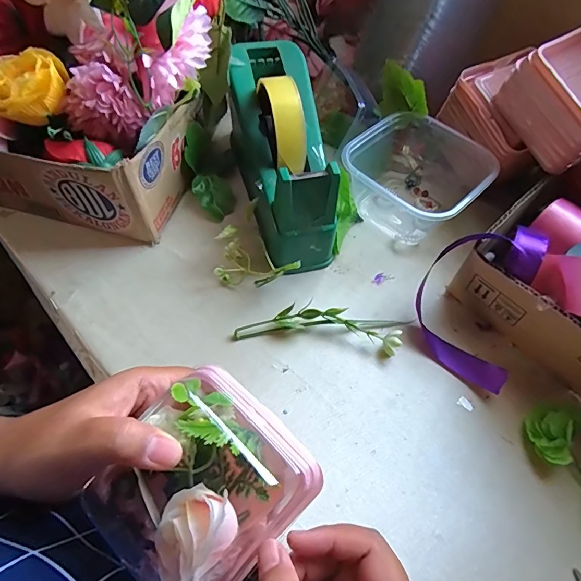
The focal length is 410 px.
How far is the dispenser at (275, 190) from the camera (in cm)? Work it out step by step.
Edge pixels: (249, 42), (319, 269)
Physical size: about 21.1 cm
Apparent size = sqrt((319 - 249)^2 + (269 - 42)^2) = 238 px
Depth = focal length * physical size / apparent size = 410 * 21.1 / 238 = 36.3 cm
